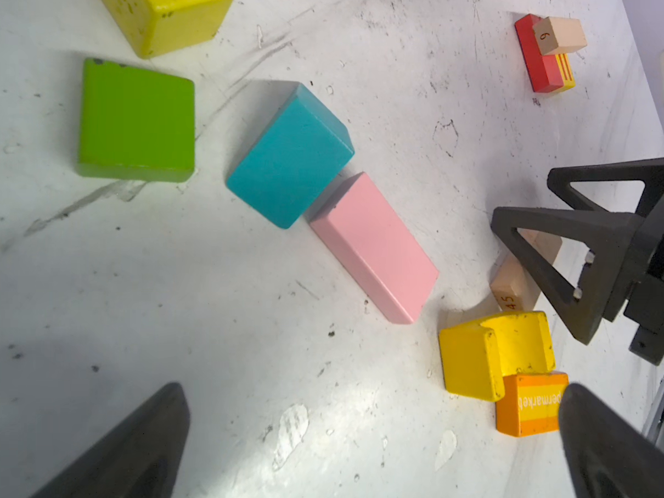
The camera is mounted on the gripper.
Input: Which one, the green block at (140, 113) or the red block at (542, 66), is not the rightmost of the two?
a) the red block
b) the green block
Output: b
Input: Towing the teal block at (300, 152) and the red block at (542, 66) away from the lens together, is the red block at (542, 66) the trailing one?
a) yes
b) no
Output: b
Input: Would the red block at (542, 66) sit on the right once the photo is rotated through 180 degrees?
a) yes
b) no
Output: b
